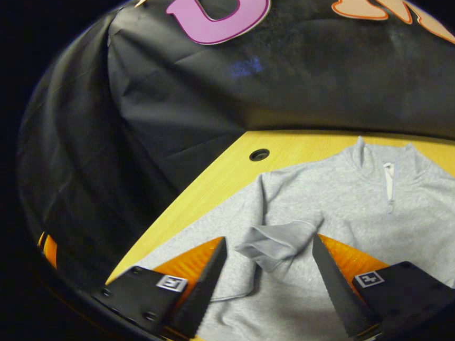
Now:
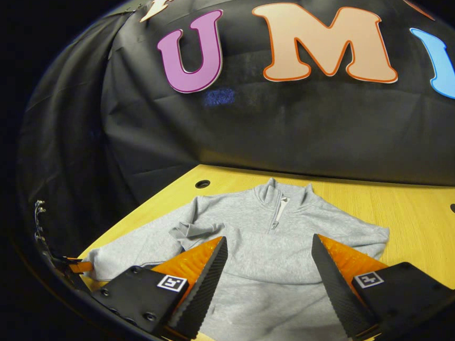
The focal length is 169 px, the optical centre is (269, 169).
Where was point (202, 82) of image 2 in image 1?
[243, 24]
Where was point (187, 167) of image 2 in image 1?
[232, 137]
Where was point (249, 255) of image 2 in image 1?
hidden
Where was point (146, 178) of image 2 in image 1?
[182, 159]
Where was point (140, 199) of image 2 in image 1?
[179, 185]
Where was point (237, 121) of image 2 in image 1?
[300, 66]
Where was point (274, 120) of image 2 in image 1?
[353, 63]
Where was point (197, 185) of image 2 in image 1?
[251, 157]
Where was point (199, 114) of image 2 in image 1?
[242, 65]
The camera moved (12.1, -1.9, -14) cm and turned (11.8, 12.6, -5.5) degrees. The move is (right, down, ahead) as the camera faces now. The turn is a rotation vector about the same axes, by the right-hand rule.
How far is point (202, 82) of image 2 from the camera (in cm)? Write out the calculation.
In image 1: (243, 24)
Lens distortion: too large to triangulate
Depth by eye ≈ 45.0 cm
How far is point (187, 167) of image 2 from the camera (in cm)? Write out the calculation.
In image 1: (232, 137)
Lens distortion: too large to triangulate
Depth by eye ≈ 68.4 cm
